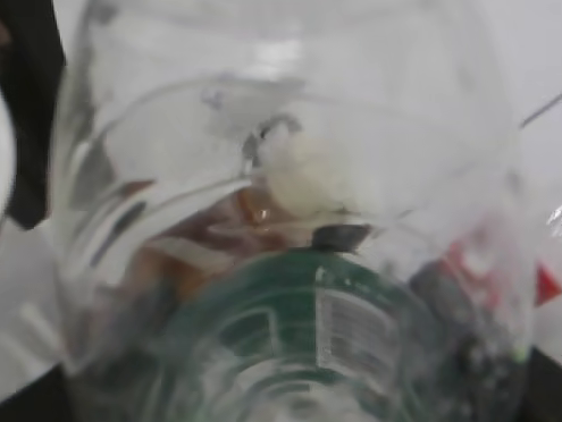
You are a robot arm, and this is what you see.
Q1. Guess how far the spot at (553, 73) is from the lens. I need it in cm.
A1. 39 centimetres

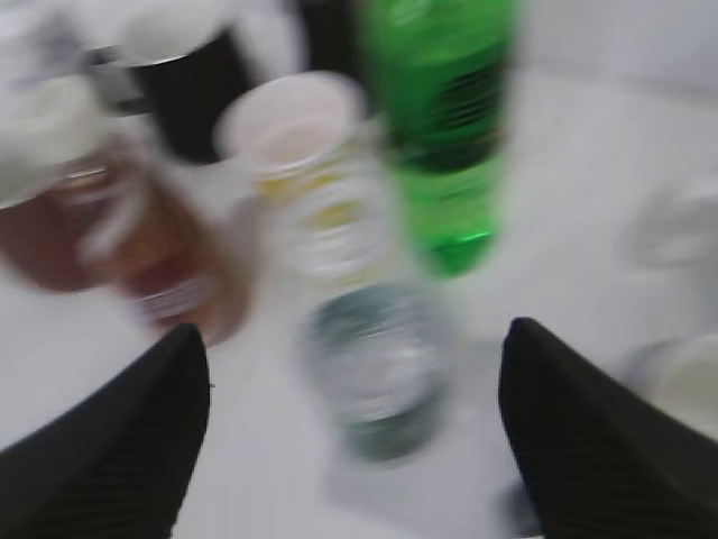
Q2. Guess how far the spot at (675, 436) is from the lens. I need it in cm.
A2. 7 centimetres

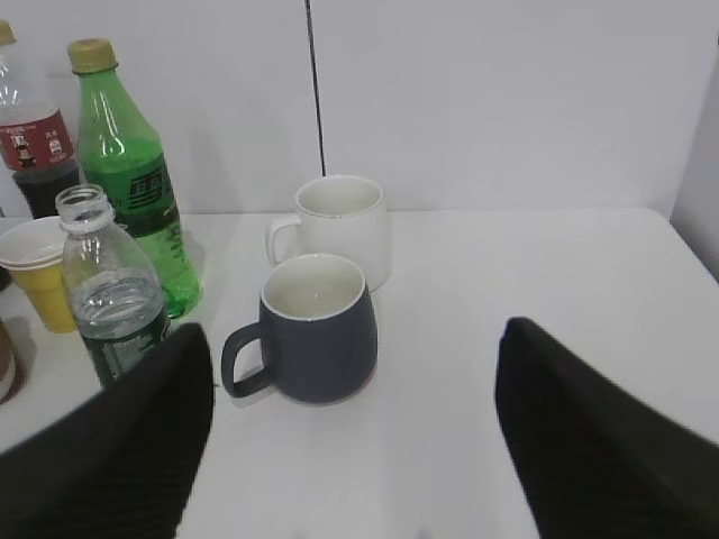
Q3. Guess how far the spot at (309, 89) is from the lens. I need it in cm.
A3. 57 centimetres

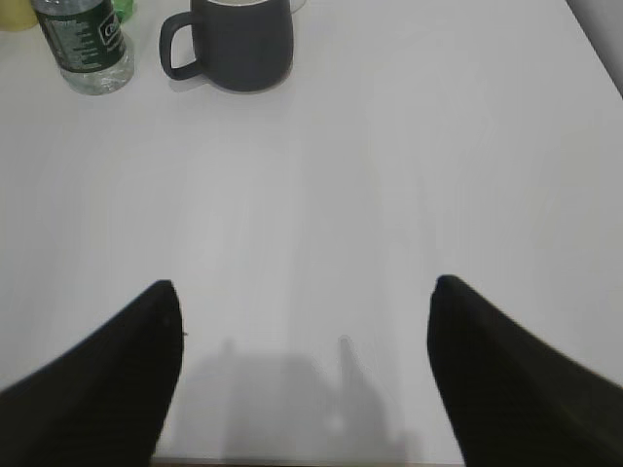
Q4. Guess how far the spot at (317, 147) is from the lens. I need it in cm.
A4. 39 centimetres

